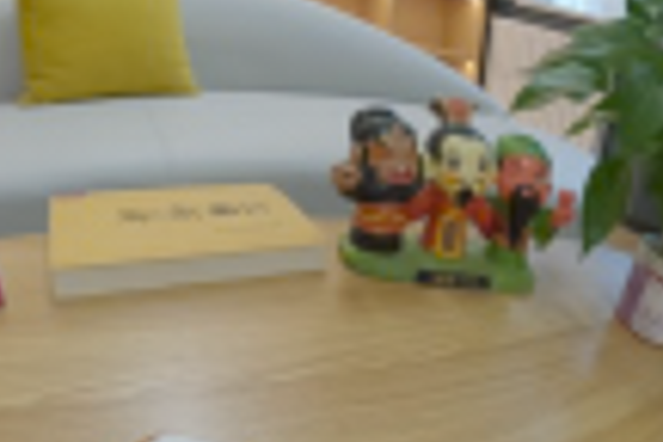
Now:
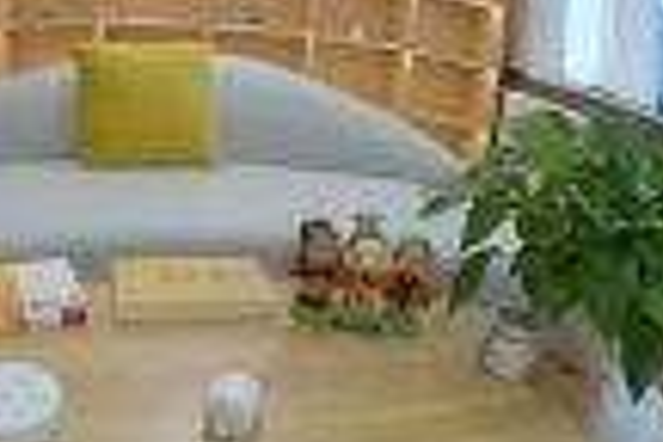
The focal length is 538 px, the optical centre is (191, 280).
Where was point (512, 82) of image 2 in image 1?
[499, 9]
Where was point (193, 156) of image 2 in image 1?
[160, 83]
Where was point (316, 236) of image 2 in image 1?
[383, 133]
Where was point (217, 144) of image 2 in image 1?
[189, 67]
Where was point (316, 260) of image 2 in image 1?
[387, 173]
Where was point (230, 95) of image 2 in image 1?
[200, 11]
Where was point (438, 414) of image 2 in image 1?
[612, 418]
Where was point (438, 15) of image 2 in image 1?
out of view
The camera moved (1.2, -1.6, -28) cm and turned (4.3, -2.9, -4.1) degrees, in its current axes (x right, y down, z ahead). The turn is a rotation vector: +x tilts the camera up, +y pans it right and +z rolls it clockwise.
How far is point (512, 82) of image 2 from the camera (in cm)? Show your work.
Same point in image 1: (499, 9)
Lens distortion: too large to triangulate
Estimated depth ~ 262.3 cm
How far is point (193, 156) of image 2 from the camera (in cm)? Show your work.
Same point in image 1: (160, 83)
Lens distortion: too large to triangulate
Estimated depth ~ 145.2 cm
